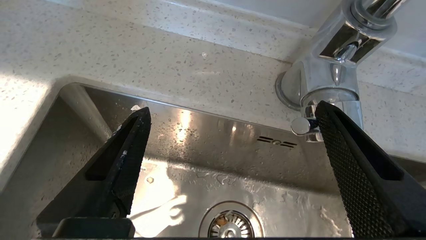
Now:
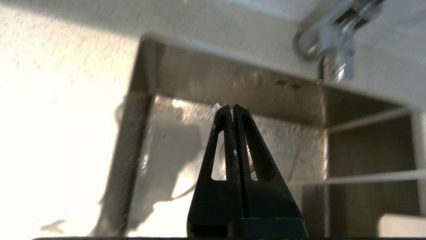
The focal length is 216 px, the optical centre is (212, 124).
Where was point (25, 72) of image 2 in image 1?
out of view
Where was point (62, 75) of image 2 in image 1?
out of view
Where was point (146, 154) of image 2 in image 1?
hidden
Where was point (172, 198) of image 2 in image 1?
out of view
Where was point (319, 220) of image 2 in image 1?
out of view
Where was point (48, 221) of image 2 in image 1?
out of view
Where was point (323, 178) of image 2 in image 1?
out of view
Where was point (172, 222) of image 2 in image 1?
out of view
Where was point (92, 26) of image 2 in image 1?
out of view
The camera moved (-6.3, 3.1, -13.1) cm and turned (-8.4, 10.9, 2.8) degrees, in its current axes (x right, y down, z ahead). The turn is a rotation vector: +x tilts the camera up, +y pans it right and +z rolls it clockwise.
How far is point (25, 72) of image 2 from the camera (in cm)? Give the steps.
In image 1: out of view, so can't triangulate
Depth by eye: about 22.1 cm
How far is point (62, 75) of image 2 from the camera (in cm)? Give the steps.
In image 1: out of view, so can't triangulate
Depth by eye: about 23.2 cm
